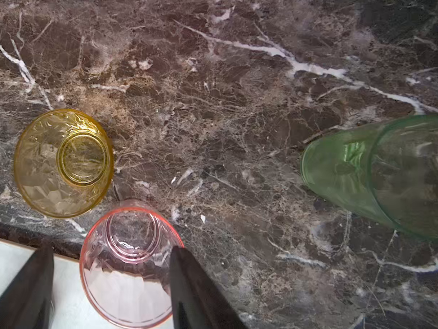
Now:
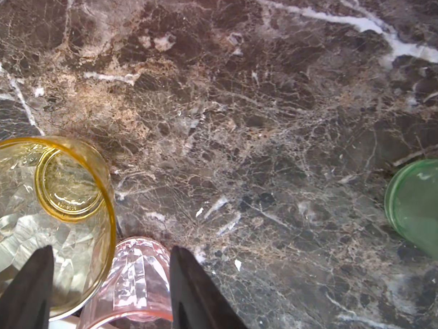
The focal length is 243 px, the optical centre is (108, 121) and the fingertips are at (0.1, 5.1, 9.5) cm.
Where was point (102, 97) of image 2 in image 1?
[104, 101]
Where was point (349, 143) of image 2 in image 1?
[272, 128]
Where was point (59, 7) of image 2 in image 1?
[75, 42]
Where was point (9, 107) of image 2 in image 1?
[39, 109]
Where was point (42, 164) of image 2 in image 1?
[62, 148]
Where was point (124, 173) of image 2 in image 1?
[120, 153]
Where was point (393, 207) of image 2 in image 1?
[307, 172]
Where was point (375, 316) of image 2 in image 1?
[304, 254]
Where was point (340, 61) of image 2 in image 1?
[261, 75]
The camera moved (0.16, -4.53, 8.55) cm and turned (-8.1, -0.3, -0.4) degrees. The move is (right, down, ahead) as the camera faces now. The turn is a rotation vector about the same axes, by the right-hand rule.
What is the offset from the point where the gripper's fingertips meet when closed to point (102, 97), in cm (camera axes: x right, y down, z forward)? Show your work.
Match in image 1: (104, 101)
Lens distortion: small
Corrected for the turn = (104, 101) rotated by (8.1, 0.3, 0.4) degrees = (105, 66)
Disparity in y = 66 − 97 = -31 px
Pixels from centre = 66 − 121 = -55 px
Depth = (focal length × move down − pixels from centre × move ahead) / disparity = (243 × (-4.53) − (-55) × 8.55) / (-31) = (-1100.79 − (-470.25)) / (-31) = -630.54 / (-31) = 20.3 cm
Right of the camera ≈ -0.6 cm
Down from the camera ≈ -1.8 cm
From the fingertips = (right, down, depth) − fingertips = (-0.6, -1.8, 20.3) − (0.1, 5.1, 9.5) = (-0.7, -6.9, 10.8) cm
Is that point where the fingertips would close? no
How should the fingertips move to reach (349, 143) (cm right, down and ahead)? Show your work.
Match in image 1: (272, 128)
Lens distortion: small
Corrected for the turn = (272, 128) rotated by (8.1, 0.3, 0.4) degrees = (275, 95)
Disparity in x = 275 − 349 = -74 px
Pixels from centre = 275 − 108 = 167 px
Depth = (focal length × move right − pixels from centre × move ahead) / disparity = (243 × 0.16 − 167 × 8.55) / (-74) = (38.88 − 1427.85) / (-74) = -1388.97 / (-74) = 18.8 cm
Right of the camera = (x − centre x) × depth / focal length = (349 − 108) × 18.8 / 243 = 18.6 cm
Down from the camera = (y − centre y) × depth / focal length = (143 − 121) × 18.8 / 243 = 1.7 cm
From the fingertips = (right, down, depth) − fingertips = (18.6, 1.7, 18.8) − (0.1, 5.1, 9.5) = (18.5, -3.4, 9.3) cm
Is that point where the fingertips would close? no
